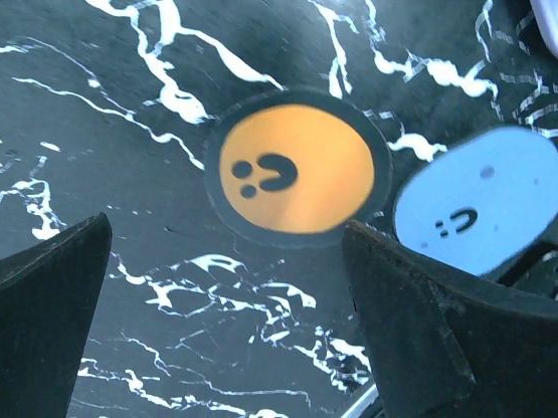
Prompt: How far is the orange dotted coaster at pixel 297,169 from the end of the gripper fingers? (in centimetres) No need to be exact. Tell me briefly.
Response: Roughly 6 cm.

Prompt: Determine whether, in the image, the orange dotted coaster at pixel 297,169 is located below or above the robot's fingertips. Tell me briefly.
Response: The orange dotted coaster at pixel 297,169 appears above the robot's fingertips in the image.

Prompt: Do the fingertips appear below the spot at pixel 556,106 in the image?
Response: Yes.

